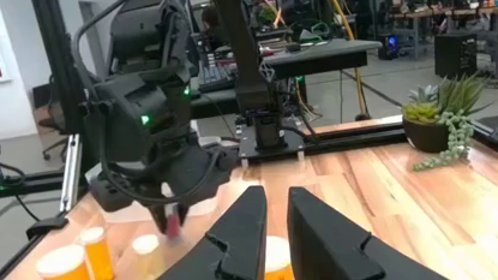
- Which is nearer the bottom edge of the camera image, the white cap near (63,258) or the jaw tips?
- the white cap near (63,258)
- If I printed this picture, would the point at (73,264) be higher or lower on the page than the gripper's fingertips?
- lower
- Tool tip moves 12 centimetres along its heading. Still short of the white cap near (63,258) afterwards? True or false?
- true
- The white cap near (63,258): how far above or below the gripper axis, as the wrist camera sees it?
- 20.0 centimetres down
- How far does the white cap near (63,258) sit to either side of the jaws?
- 19.5 centimetres to the left
